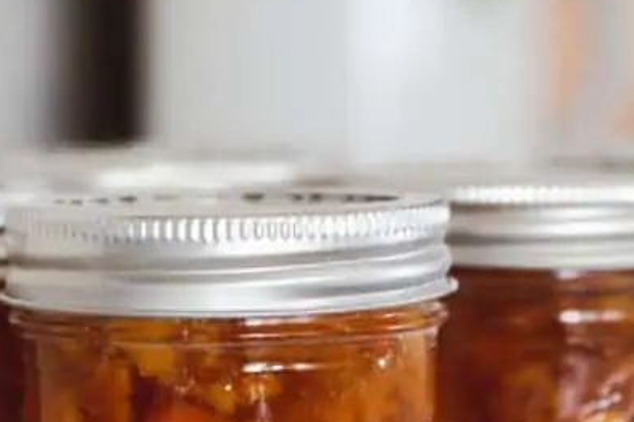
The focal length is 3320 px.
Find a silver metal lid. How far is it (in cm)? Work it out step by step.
Position in the image: (229, 255)
Opposite edges: (10, 258), (446, 248)
Size in the image = √((446 - 10)² + (258 - 248)²) = 436 px
Actual size ≈ 7.5 cm
Depth = focal length · actual size / size in the image = 3320 · 7.5 / 436 = 57.1 cm
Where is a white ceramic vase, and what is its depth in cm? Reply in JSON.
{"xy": [342, 10], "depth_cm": 93.0}
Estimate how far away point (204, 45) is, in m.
0.947
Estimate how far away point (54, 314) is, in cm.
57.8
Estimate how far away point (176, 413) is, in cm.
56.6
